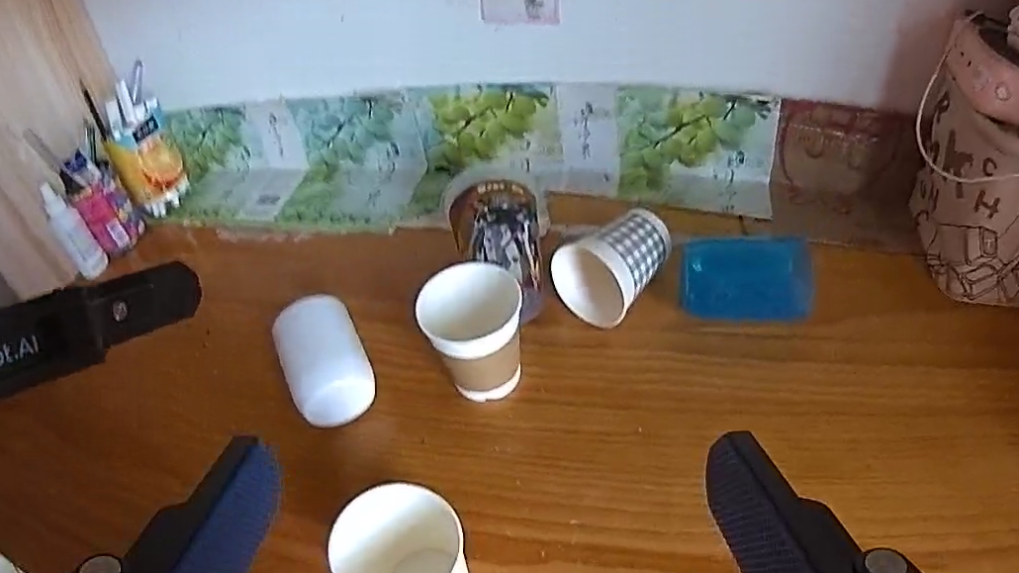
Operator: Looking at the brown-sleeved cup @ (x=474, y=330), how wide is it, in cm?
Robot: 6.7 centimeters
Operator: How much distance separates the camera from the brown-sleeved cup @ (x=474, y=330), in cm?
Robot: 42.4 centimeters
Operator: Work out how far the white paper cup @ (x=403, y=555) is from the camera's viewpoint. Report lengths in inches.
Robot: 14.3 inches
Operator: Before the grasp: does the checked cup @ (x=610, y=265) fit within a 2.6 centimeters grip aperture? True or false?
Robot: false
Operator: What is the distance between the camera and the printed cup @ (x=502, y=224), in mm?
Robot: 481 millimeters
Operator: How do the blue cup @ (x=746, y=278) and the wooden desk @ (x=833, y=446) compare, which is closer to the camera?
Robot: the wooden desk
